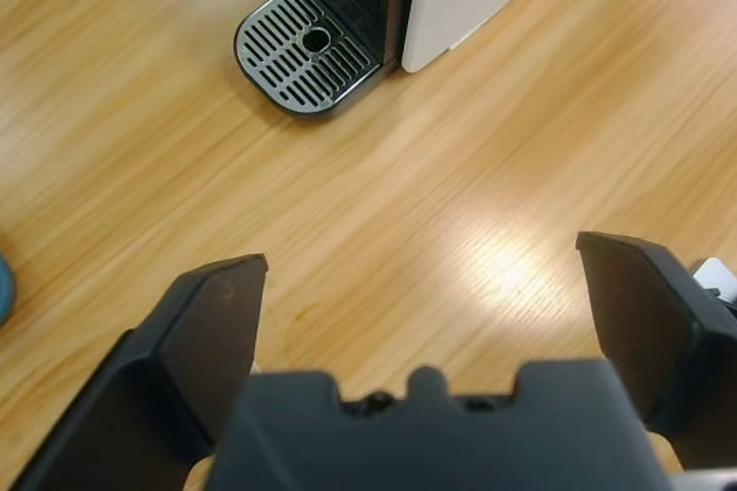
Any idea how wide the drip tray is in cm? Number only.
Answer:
8.2
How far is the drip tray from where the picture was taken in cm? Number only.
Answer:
27.5
